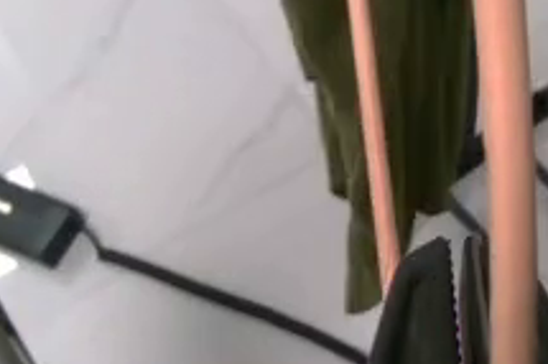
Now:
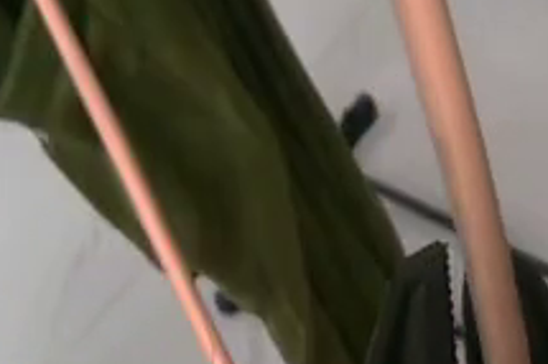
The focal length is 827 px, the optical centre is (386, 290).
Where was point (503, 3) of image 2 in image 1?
out of view
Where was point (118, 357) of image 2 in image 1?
[254, 240]
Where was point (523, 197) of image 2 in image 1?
out of view
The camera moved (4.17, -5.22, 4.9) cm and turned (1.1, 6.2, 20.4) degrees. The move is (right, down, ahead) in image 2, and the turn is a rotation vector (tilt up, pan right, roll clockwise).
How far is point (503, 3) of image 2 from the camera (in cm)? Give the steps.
Match in image 1: out of view, so can't triangulate
Depth ~ 140.4 cm
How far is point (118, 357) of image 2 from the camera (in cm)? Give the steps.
Match in image 1: (254, 240)
Lens distortion: small
Corrected for the turn = (254, 240) rotated by (-1.1, -6.2, -20.4) degrees = (156, 321)
Shift in x = 156 - 118 = 38 px
Pixels from centre = 156 - 386 = -230 px
Depth = (focal length * move right - pixels from centre * move ahead) / shift = (827 * 4.17 - (-230) * 4.9) / 38 = (3448.59 - (-1127)) / 38 = 4575.59 / 38 = 120.4 cm
